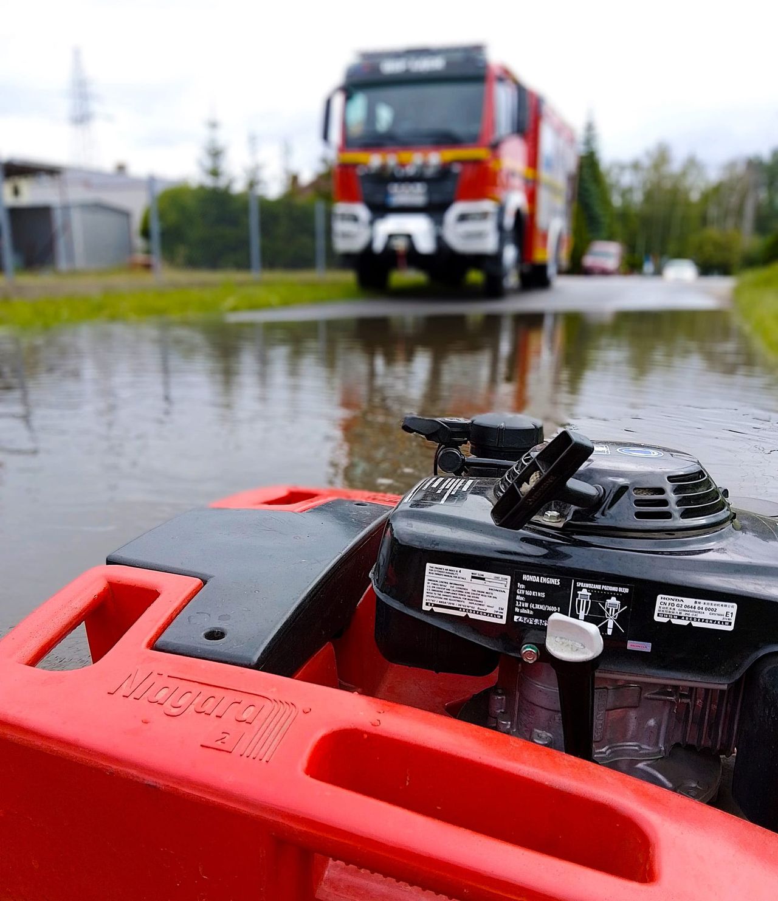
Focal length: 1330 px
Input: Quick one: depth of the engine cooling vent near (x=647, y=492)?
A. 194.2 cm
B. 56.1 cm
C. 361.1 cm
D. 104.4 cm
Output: D.
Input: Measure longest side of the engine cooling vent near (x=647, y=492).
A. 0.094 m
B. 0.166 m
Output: B.
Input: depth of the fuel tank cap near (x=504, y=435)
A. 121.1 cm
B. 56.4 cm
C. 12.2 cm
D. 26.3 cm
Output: A.
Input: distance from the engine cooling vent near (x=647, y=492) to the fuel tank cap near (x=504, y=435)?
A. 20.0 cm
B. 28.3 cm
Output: A.
